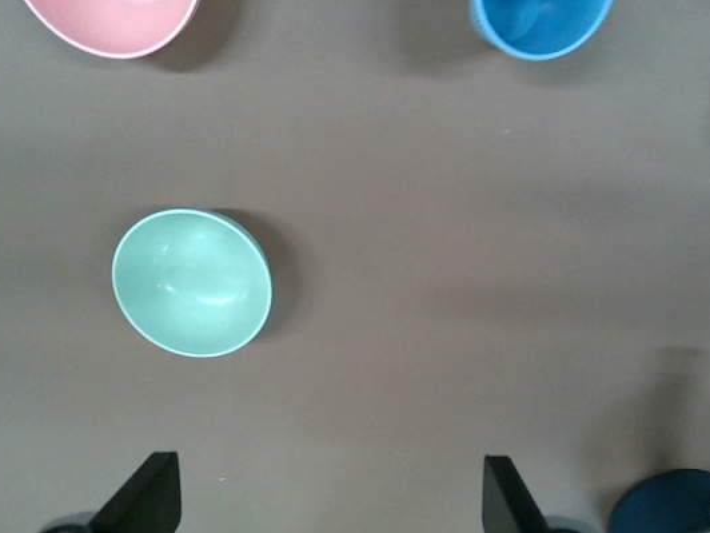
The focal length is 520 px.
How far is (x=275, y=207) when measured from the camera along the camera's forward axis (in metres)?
0.472

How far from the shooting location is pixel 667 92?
425 mm

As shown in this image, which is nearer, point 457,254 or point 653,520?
point 457,254

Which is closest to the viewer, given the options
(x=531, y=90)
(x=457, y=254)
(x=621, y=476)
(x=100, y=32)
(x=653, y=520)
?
(x=100, y=32)

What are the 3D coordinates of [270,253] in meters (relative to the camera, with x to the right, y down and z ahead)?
(-0.079, -0.012, 0.488)

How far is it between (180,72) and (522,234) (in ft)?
1.075

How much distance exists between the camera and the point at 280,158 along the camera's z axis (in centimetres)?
45.6

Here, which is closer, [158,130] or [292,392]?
[158,130]

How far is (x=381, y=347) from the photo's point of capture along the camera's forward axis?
0.517 metres

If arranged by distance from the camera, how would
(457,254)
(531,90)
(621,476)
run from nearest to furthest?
(531,90)
(457,254)
(621,476)

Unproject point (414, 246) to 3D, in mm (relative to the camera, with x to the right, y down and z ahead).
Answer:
(55, -18, 479)

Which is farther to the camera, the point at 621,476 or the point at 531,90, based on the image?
the point at 621,476

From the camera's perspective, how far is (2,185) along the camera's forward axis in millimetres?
473

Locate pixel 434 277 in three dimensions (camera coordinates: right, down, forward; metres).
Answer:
(0.076, 0.010, 0.489)

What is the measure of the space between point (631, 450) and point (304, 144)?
1.563ft

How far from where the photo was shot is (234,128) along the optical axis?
448 millimetres

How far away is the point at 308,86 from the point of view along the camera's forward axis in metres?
0.434

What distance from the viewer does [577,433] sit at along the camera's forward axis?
547mm

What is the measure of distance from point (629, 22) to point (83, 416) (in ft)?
2.109

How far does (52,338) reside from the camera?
527mm

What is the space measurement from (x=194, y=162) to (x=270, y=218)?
8.1 cm

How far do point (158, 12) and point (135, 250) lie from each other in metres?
0.191

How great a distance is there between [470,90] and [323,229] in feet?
0.573
